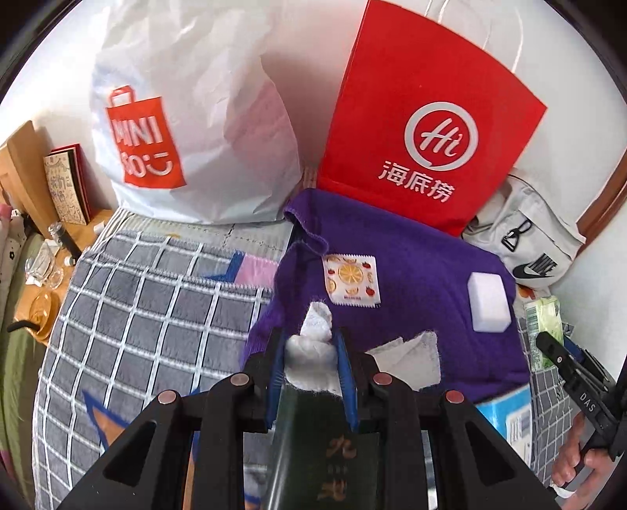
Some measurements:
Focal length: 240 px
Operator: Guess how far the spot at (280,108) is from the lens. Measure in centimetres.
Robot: ~18.9 cm
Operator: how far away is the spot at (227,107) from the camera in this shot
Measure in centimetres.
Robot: ~12.7 cm
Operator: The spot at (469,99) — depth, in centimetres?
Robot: ~14.9 cm
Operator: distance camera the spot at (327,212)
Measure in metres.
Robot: ~0.283 m
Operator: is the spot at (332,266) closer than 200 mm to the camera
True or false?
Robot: false
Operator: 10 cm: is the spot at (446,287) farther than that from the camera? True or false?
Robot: true
